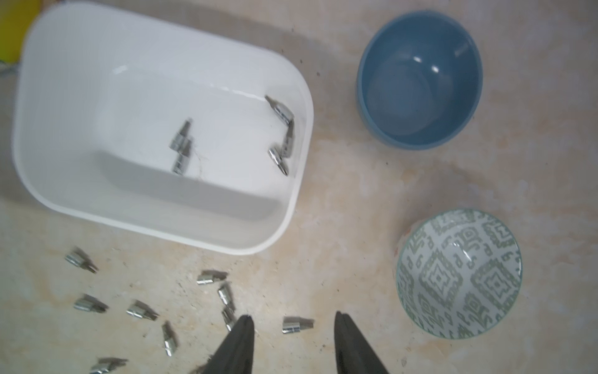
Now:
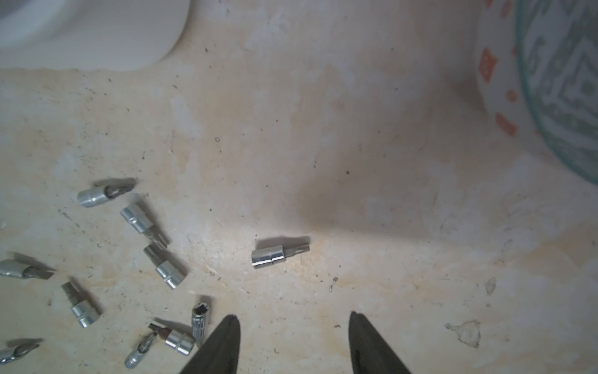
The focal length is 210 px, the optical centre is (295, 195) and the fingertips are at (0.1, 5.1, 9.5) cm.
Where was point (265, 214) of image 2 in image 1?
[292, 303]
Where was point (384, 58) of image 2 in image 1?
[360, 244]
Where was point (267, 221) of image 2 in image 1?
[293, 307]
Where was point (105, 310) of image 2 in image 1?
[180, 345]
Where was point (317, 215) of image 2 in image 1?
[320, 309]
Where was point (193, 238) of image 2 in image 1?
[250, 310]
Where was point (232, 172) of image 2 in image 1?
[280, 279]
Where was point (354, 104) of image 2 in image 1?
[345, 260]
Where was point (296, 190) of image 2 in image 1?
[311, 294]
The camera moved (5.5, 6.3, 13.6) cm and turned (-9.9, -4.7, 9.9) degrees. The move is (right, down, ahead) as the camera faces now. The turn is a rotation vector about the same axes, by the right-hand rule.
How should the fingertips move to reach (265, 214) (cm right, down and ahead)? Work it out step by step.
In image 1: (292, 303)
Lens distortion: small
With the camera's turn undone = (292, 303) rotated by (9.9, 4.7, -9.9) degrees = (323, 259)
Parallax in x = 323 − 265 = 58 px
Pixels from centre = 323 − 295 = 28 px
Depth = (focal length × move right − pixels from centre × move ahead) / parallax = (210 × 5.5 − 28 × 13.6) / 58 = (1155 − 380.8) / 58 = 774.2 / 58 = 13.3 cm
Right of the camera = (x − centre x) × depth / focal length = (265 − 295) × 13.3 / 210 = -1.9 cm
Down from the camera = (y − centre y) × depth / focal length = (214 − 195) × 13.3 / 210 = 1.2 cm
Offset = (right, down, depth) − fingertips = (-1.9, 1.2, 13.3) − (0.1, 5.1, 9.5) = (-2.0, -3.9, 3.8) cm
Would closing now pinch that exact spot? no
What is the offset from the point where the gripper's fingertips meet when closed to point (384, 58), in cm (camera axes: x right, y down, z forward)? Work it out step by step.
In image 1: (360, 244)
Lens distortion: small, but non-square pixels can throw off triangulation
Depth ≈ 11.0 cm
Right of the camera ≈ 4.7 cm
Down from the camera ≈ -6.7 cm
Offset = (right, down, depth) − fingertips = (4.7, -6.7, 11.0) − (0.1, 5.1, 9.5) = (4.6, -11.8, 1.5) cm
Would closing now pinch that exact spot? no
